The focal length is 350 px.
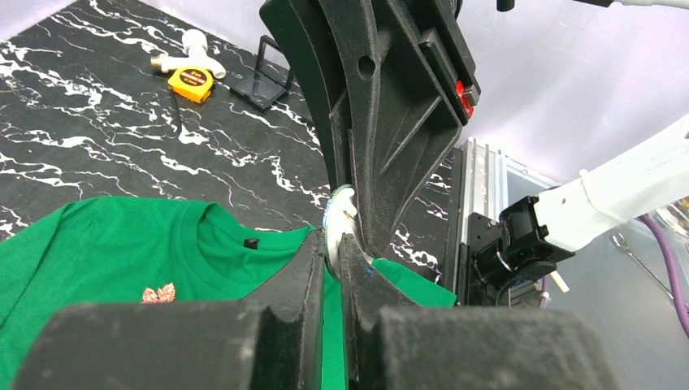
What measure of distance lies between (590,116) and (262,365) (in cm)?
75.4

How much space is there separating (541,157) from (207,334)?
80.4cm

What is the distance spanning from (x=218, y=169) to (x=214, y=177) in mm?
15

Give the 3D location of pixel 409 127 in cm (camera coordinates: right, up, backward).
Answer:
(3.3, 3.3, -16.3)

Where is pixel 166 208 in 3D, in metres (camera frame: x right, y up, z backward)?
(-0.206, -0.012, -0.421)

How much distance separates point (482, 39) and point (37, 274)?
2.180ft

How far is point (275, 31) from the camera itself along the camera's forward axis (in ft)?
0.527

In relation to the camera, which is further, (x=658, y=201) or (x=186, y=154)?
(x=186, y=154)

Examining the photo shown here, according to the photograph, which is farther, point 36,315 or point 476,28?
point 476,28

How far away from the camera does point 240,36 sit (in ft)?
2.126

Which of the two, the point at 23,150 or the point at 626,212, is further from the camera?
the point at 23,150

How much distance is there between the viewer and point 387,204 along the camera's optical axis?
0.528 ft

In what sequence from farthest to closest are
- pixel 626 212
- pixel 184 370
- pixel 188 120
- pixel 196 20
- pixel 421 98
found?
pixel 196 20
pixel 188 120
pixel 626 212
pixel 421 98
pixel 184 370

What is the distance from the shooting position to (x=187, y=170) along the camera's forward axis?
18.56 inches

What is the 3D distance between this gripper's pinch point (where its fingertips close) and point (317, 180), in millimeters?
387

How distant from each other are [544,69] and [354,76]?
568 mm

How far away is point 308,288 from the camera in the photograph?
0.281 feet

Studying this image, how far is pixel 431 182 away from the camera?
613mm

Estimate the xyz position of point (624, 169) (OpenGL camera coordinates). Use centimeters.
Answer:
(28.7, 2.9, -34.7)

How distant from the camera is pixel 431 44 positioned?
15.1cm

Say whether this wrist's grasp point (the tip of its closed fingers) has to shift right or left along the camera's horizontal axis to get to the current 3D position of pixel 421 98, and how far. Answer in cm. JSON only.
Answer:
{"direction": "right", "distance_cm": 4.2}

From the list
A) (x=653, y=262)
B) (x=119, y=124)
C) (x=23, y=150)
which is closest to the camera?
(x=23, y=150)

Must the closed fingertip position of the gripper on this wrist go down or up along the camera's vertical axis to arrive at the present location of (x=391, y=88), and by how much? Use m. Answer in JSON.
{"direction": "up", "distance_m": 0.068}

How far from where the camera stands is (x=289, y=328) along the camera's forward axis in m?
0.043

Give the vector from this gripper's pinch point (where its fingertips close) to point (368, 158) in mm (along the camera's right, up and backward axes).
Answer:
(15, 34, 0)

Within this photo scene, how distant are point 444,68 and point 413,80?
1.5 centimetres

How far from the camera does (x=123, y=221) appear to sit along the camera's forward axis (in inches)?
15.68
